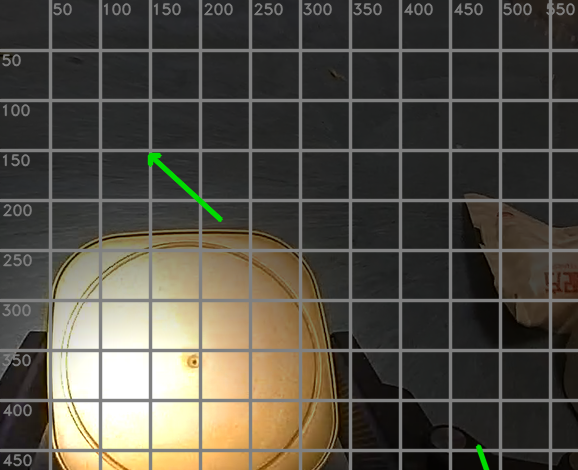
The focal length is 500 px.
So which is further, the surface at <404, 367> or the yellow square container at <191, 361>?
The surface at <404, 367>
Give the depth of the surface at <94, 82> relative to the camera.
207 millimetres
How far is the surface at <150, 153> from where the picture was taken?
194 millimetres
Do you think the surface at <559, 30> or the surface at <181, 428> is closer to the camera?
The surface at <181, 428>
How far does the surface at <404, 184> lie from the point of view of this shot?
223 millimetres
